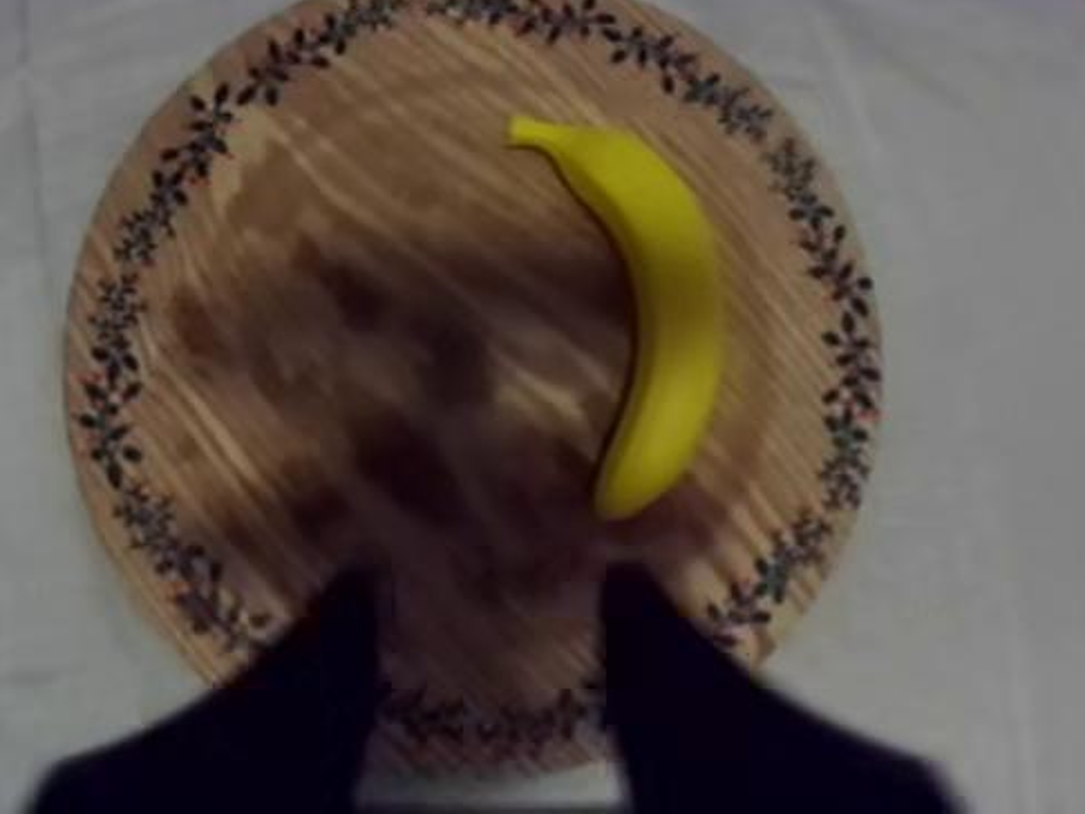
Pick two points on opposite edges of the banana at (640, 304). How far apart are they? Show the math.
Actual size: about 12.6 cm
Opposite edges: (599, 126), (680, 476)
Size in the image = sqrt((680 - 599)^2 + (476 - 126)^2) = 359 px
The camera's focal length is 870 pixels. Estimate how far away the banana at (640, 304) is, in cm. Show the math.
Distance from the camera = focal length * actual size / size in the image = 870 * 12.6 / 359 = 30.5 cm
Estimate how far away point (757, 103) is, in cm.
32.3
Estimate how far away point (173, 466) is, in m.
0.285
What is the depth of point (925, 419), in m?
0.329
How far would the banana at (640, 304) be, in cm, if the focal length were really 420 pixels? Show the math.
Distance from the camera = focal length * actual size / size in the image = 420 * 12.6 / 359 = 14.7 cm
